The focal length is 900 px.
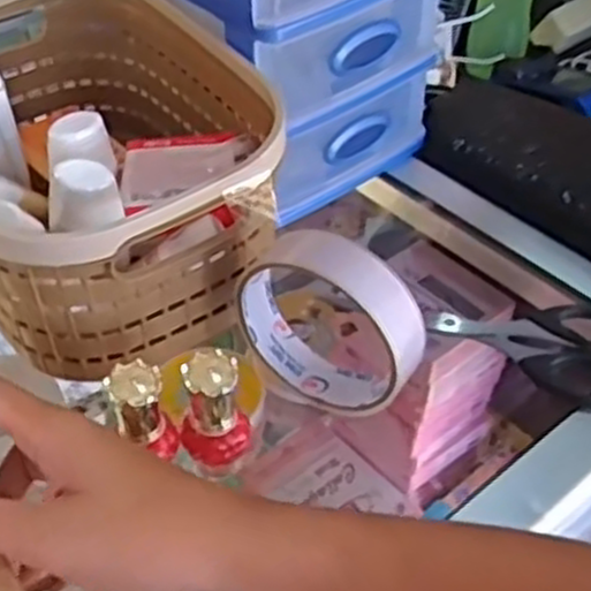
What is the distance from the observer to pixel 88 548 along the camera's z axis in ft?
0.988

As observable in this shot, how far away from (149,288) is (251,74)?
0.118 m

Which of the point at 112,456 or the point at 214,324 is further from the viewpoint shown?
the point at 214,324

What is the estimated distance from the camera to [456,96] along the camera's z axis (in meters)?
0.555

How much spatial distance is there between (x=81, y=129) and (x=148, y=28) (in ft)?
0.355

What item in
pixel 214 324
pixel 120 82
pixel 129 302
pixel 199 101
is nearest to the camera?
pixel 129 302

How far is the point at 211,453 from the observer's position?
37.8cm

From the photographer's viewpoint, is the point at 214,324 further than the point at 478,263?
No

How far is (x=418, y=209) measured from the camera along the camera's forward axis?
0.536m

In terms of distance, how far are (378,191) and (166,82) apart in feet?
0.477

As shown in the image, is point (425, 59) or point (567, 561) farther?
point (425, 59)

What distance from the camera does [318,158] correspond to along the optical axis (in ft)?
1.665

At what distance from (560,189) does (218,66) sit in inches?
8.03

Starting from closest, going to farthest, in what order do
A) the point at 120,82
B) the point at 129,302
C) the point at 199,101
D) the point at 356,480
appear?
the point at 129,302 < the point at 199,101 < the point at 120,82 < the point at 356,480

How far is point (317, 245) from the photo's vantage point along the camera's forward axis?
14.81 inches

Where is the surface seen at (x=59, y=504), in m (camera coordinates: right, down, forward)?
(-0.081, 0.071, 0.304)

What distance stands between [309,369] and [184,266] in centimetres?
7.9

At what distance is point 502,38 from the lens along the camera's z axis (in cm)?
104.9

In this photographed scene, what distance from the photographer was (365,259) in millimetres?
371

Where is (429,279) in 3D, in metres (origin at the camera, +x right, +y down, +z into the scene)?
(0.081, -0.010, 0.548)

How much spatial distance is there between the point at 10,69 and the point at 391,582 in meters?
0.372

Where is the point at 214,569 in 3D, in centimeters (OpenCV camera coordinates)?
(-2.7, 9.2, 30.1)

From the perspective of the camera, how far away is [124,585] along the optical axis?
0.301 meters
